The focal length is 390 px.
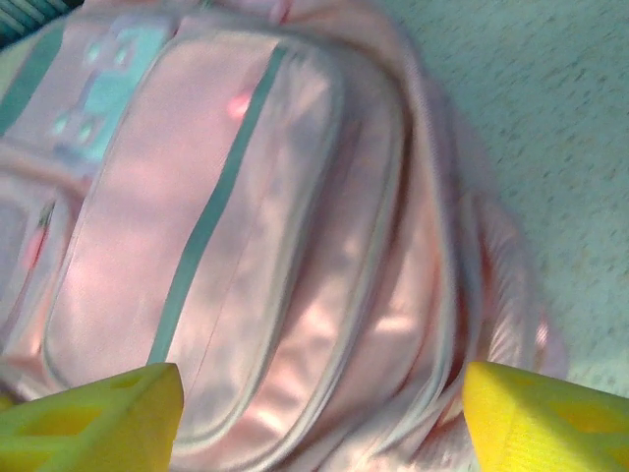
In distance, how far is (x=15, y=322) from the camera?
248 millimetres

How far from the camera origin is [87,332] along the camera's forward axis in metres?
0.214

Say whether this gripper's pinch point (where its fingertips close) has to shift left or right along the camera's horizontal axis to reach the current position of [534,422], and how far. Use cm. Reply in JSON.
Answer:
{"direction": "right", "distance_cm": 3.5}

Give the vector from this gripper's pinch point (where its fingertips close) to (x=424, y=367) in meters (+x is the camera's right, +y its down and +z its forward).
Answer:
(0.045, 0.020, 0.071)

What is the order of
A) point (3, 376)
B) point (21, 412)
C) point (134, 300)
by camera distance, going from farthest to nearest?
point (3, 376) > point (134, 300) > point (21, 412)

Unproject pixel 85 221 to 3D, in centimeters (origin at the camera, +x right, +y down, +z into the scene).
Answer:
(-13.8, -1.1, 22.8)

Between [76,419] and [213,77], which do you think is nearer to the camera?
[76,419]

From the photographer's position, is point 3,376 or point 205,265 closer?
point 205,265

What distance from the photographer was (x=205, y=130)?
0.700 feet

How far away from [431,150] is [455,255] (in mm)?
48

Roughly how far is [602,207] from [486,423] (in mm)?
183

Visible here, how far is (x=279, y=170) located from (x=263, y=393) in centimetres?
10.5

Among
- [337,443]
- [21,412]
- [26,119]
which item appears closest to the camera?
[21,412]

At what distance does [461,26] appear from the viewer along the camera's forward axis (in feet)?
0.859

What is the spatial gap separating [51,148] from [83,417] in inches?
11.25

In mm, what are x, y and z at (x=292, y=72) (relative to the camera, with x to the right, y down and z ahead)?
(-12, -86, 197)

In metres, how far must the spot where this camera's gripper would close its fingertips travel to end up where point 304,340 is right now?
0.086

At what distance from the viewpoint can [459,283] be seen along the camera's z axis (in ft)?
0.548

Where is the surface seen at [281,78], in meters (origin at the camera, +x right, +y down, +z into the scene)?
(-0.018, -0.084, 0.199)

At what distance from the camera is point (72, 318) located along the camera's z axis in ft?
0.719

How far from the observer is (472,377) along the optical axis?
0.288 ft

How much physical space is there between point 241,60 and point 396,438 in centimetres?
20.7

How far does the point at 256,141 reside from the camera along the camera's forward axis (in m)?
0.196

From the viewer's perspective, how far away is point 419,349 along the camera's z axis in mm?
168

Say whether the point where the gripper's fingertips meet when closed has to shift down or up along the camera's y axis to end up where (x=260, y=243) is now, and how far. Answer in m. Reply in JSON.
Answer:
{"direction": "up", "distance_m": 0.033}

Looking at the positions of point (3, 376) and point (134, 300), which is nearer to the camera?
point (134, 300)
